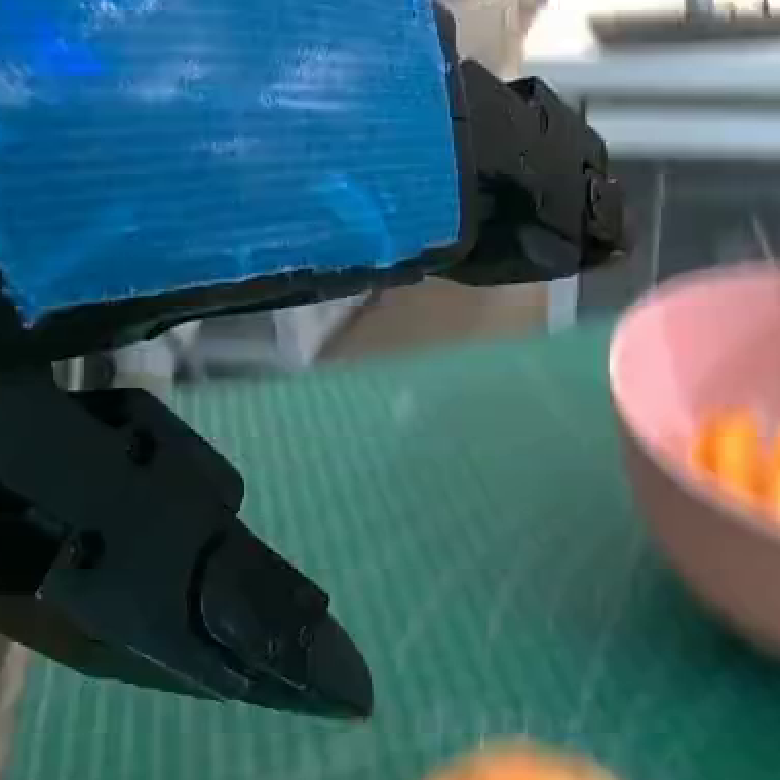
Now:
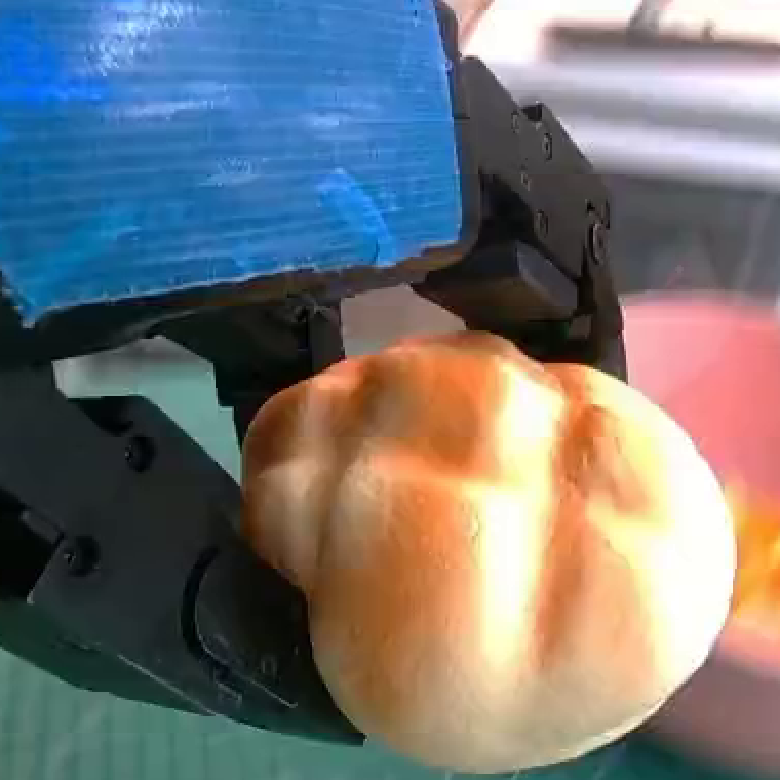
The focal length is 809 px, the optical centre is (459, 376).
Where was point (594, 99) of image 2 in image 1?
[644, 87]
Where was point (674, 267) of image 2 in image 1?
[740, 249]
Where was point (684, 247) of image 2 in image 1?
[749, 228]
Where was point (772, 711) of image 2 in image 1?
out of view
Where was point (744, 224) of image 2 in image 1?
out of view
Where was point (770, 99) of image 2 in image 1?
out of view
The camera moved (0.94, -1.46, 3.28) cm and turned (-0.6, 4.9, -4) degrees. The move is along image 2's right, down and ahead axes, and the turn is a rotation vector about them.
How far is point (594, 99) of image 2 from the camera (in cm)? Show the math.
In image 1: (644, 87)
Lens distortion: small
Corrected for the turn = (644, 87) rotated by (0.6, -4.9, 4) degrees = (593, 93)
Parallax in y = 93 − 99 = -6 px, too small to triangulate
Depth ≈ 103.3 cm
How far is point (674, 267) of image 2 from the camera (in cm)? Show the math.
In image 1: (740, 249)
Lens distortion: small
Corrected for the turn = (740, 249) rotated by (0.6, -4.9, 4) degrees = (673, 261)
Parallax in y = 261 − 267 = -6 px, too small to triangulate
Depth ≈ 123.7 cm
